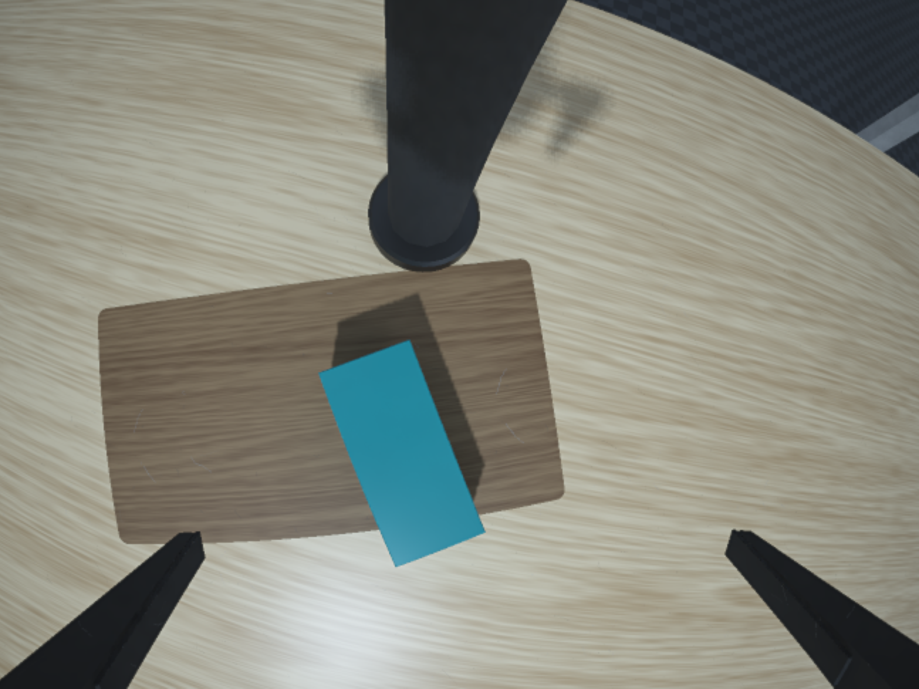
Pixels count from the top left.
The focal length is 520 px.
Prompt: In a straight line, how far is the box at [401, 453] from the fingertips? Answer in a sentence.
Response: The distance separating the box from the fingertips is 0.248 meters.

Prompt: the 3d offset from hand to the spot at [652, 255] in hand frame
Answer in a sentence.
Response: In the end effector's own frame, reaching the spot at [652, 255] takes a move of 0.193 meters to the right, 0.033 meters up and 0.366 meters forward.

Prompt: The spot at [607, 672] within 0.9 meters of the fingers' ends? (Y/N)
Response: Y.

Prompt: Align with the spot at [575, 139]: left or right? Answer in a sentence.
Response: Measured against the claw, the spot at [575, 139] lies right.

